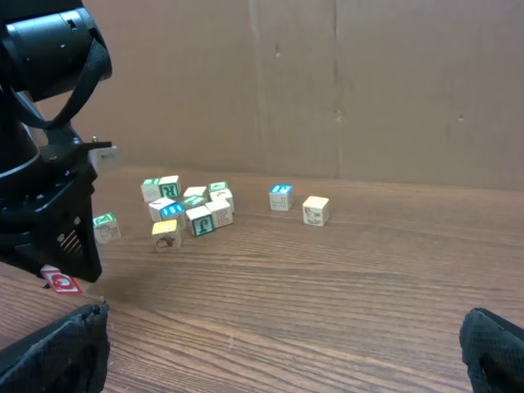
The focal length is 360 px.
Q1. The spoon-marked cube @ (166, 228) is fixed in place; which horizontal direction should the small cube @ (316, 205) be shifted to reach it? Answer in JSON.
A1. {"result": "left"}

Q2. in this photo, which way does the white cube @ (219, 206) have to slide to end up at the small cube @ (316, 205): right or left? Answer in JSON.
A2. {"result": "right"}

